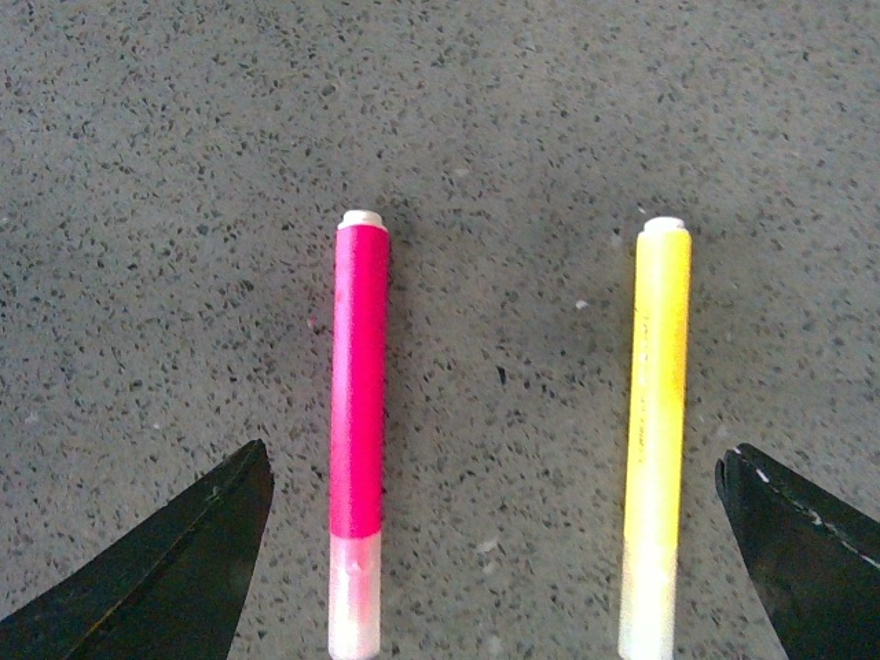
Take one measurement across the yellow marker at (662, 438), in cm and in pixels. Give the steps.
True size ≈ 1.5 cm
Endpoints: (628, 437), (683, 440)
Apparent size = √((683 - 628)² + (440 - 437)²) = 55 px
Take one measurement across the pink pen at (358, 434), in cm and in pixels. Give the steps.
True size ≈ 1.5 cm
Endpoints: (330, 434), (382, 435)
Apparent size = √((382 - 330)² + (435 - 434)²) = 52 px
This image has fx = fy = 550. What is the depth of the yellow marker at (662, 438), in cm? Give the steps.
Depth = focal length · true size / apparent size = 550 · 1.5 / 55 = 15.0 cm
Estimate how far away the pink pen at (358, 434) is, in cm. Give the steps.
Depth = focal length · true size / apparent size = 550 · 1.5 / 52 = 15.9 cm
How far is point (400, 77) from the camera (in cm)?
17.7
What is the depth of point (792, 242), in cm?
16.7
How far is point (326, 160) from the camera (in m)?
0.176
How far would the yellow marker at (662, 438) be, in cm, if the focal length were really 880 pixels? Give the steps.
Depth = focal length · true size / apparent size = 880 · 1.5 / 55 = 24.0 cm
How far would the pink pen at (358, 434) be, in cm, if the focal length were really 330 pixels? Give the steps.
Depth = focal length · true size / apparent size = 330 · 1.5 / 52 = 9.5 cm
